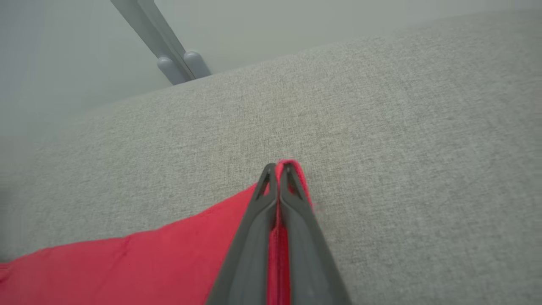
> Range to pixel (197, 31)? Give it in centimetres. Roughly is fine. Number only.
43
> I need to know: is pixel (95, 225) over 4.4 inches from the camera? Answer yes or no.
yes
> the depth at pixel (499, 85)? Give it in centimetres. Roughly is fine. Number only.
15
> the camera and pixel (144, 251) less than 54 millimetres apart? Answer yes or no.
no
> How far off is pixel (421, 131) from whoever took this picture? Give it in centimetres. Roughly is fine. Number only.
14
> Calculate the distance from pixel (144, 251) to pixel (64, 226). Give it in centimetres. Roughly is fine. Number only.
8
